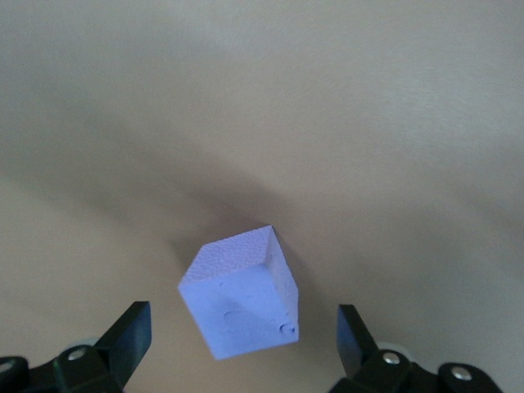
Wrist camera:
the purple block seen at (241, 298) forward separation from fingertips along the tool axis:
3 cm
